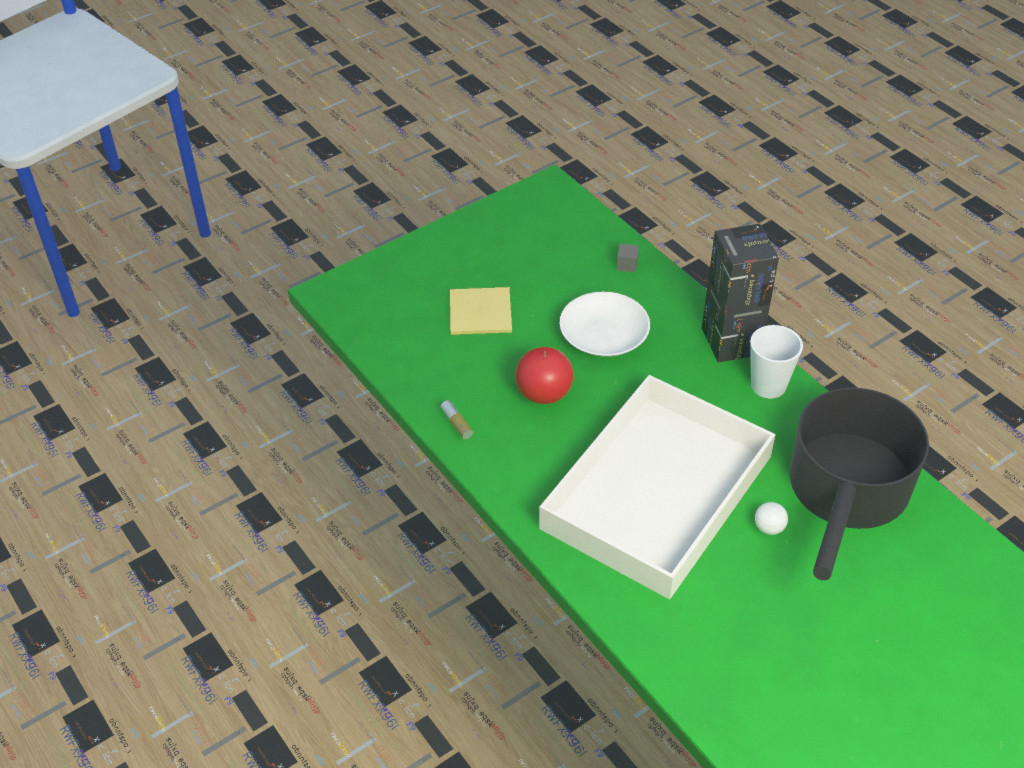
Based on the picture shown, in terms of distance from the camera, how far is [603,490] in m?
1.81

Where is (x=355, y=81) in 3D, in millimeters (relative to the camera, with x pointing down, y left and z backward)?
(-842, 435, -3698)

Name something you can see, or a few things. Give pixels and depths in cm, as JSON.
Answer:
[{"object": "bowl", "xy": [604, 323], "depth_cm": 202.4}, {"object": "tray", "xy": [657, 485], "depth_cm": 181.3}]

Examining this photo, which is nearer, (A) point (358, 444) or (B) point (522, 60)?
(A) point (358, 444)

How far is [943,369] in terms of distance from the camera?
2.94m

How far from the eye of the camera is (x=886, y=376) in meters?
2.93

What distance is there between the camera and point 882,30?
12.615ft

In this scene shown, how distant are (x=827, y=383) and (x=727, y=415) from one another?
45.15 inches

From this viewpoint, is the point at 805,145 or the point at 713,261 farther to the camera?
the point at 805,145

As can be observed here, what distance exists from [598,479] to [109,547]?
4.074 ft

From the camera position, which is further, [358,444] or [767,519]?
[358,444]

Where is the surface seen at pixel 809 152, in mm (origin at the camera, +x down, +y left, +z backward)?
(-604, -776, -3466)

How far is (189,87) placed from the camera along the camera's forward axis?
3686 mm

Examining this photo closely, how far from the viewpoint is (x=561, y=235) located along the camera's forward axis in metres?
2.17

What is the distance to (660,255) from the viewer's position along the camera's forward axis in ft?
7.00

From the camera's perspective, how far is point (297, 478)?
9.021 feet

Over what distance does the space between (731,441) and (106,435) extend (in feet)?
4.99

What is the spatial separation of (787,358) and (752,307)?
0.09 m
